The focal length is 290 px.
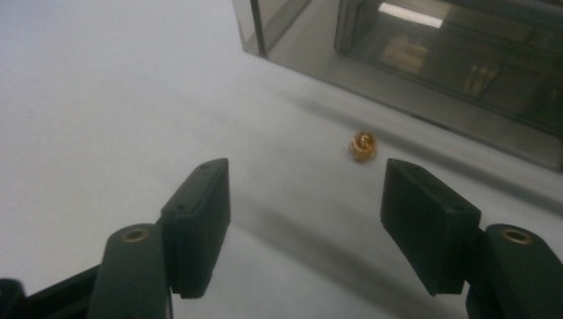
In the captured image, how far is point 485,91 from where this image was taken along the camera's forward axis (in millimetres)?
143

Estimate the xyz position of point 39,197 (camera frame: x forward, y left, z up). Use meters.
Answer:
(0.136, 0.114, -0.018)

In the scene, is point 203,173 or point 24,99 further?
point 24,99

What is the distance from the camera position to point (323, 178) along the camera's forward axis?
136mm

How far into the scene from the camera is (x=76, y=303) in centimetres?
5.7

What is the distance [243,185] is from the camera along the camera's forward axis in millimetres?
136

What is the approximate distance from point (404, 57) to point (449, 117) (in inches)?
1.56

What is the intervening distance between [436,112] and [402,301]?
97 millimetres

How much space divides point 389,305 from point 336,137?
7.8 centimetres

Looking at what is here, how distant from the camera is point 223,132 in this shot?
151 mm

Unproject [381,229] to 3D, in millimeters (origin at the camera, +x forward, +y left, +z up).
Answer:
(123, -43, -30)

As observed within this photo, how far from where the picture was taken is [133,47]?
189 mm

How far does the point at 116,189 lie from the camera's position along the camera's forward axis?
5.38 inches

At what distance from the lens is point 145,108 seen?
16.2cm

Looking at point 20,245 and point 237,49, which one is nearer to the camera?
point 20,245

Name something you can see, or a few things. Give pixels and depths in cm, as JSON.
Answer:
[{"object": "small brass nut", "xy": [363, 145], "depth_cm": 13.9}]

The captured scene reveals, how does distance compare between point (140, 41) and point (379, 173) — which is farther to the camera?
point (140, 41)

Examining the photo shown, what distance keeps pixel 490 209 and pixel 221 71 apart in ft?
0.514
